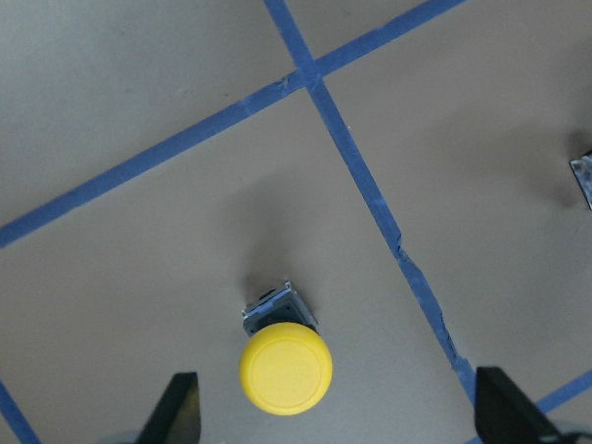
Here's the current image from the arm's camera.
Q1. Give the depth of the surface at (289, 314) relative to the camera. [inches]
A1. Roughly 8.8 in.

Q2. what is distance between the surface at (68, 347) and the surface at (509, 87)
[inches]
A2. Roughly 11.3 in.

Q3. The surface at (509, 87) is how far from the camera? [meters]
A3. Roughly 0.251 m.

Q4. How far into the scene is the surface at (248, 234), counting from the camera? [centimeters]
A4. Roughly 25.5 cm.

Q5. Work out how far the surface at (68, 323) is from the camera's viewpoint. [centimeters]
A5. Roughly 25.6 cm.

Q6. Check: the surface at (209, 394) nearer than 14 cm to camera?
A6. No.

